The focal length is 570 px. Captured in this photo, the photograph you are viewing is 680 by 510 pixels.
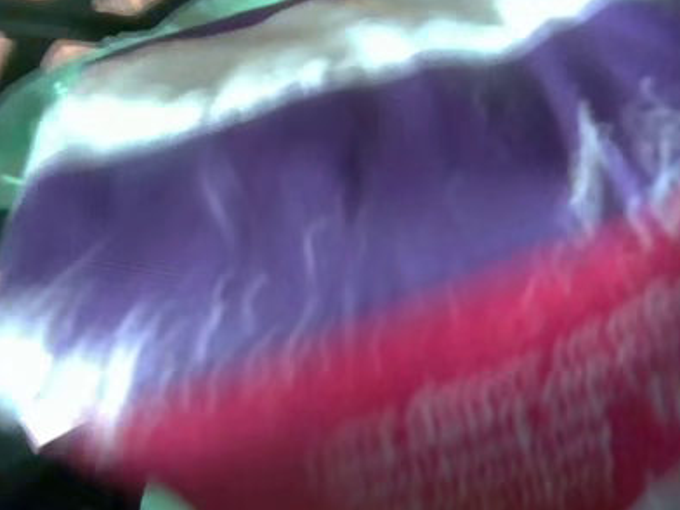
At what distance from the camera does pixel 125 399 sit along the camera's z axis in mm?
75

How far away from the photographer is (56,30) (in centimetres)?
11.8

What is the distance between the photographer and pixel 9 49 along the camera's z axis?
116 mm

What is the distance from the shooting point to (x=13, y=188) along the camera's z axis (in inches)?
4.84

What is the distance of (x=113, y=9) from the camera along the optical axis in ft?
0.394

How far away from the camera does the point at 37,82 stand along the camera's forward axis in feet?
0.402

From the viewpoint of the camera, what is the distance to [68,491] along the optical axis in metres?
0.079

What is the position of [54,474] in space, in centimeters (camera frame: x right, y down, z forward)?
(-3.6, 2.8, 7.7)

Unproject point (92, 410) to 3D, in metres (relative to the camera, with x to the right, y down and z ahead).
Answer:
(-0.031, 0.020, 0.075)

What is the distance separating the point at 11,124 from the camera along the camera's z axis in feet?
0.398

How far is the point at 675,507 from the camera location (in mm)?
63

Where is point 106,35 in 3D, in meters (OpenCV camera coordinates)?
(-0.050, -0.048, 0.127)
